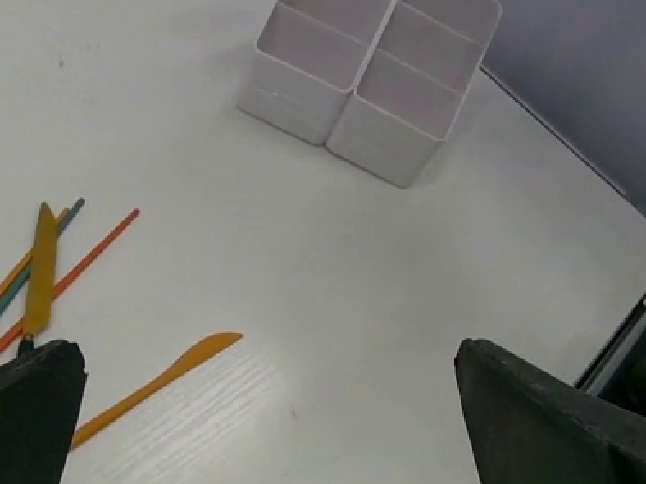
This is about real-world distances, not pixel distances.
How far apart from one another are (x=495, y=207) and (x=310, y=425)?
32.9 cm

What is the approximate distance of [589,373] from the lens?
58.2 cm

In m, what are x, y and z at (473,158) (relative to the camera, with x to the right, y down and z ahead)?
(0.159, -0.088, 0.699)

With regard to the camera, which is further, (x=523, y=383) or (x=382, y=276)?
(x=382, y=276)

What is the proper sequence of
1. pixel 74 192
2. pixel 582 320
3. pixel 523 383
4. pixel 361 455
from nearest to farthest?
pixel 523 383 < pixel 361 455 < pixel 74 192 < pixel 582 320

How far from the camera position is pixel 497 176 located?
2.285 ft

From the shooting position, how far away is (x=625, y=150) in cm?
79.3

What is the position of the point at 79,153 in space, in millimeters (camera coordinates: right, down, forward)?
(-197, -71, 514)

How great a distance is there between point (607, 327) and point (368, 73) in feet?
1.084

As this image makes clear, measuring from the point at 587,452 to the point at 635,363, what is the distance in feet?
1.836

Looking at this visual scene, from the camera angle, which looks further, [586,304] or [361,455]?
[586,304]

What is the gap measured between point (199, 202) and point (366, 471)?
250mm

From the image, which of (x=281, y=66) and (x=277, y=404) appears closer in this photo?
(x=277, y=404)

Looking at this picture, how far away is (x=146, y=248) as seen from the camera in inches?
19.09

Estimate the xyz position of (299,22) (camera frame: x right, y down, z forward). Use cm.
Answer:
(-2.2, -19.4, 58.1)

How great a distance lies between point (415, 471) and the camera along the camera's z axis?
18.00 inches

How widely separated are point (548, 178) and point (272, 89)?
0.335 meters

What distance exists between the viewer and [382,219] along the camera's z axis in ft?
1.952

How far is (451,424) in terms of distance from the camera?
492 mm

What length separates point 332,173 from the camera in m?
0.606

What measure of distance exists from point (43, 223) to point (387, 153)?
30.7cm

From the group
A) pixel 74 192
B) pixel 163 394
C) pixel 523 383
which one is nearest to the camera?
pixel 523 383

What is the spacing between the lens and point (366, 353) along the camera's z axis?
0.502 meters
